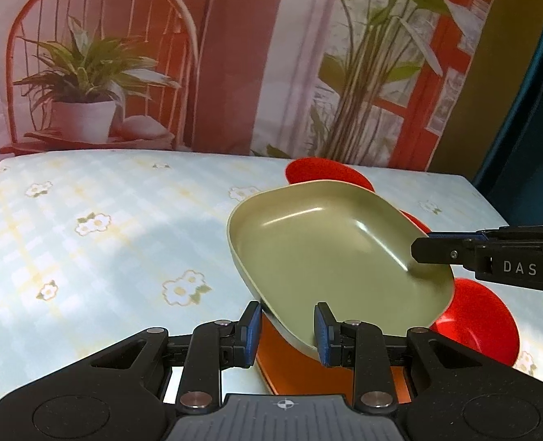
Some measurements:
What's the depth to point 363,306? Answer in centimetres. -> I'd estimate 18.6 centimeters.
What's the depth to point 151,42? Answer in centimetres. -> I'd estimate 42.4 centimeters.
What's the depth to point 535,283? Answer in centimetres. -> I'd estimate 11.9 centimeters.
